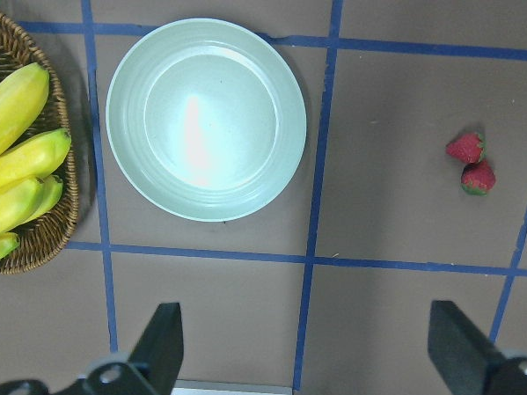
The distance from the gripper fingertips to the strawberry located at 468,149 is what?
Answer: The strawberry located at 468,149 is 12.6 inches away.
